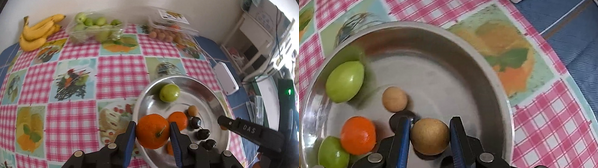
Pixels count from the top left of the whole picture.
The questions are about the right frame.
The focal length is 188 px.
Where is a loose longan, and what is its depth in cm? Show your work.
Pixel: (395, 99)
Edge pixels: (382, 104), (407, 94)
Span in pixels = sqrt((407 - 382)^2 + (104 - 94)^2) = 27 px
Real span ≈ 2.7 cm
Depth = focal length * real span / span in pixels = 188 * 2.7 / 27 = 18.8 cm
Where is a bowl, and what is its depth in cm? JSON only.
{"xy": [459, 53], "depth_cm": 17.6}
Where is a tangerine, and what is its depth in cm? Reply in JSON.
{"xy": [358, 135], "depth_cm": 16.6}
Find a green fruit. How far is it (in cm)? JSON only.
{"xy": [345, 81], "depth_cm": 19.3}
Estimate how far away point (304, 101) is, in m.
0.197
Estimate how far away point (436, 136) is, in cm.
10.9
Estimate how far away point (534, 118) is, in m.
0.161
